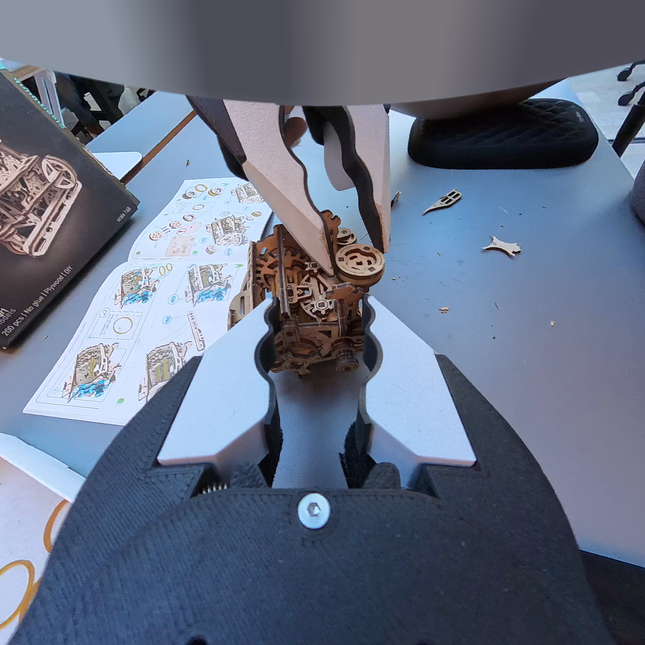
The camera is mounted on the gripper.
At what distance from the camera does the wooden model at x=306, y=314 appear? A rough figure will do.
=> 0.14m
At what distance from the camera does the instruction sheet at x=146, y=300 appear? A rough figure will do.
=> 0.24m
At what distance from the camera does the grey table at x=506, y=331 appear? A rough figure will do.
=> 0.19m
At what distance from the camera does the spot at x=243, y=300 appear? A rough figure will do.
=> 0.15m
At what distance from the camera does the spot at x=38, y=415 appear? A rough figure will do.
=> 0.20m
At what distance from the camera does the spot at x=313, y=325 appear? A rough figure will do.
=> 0.14m
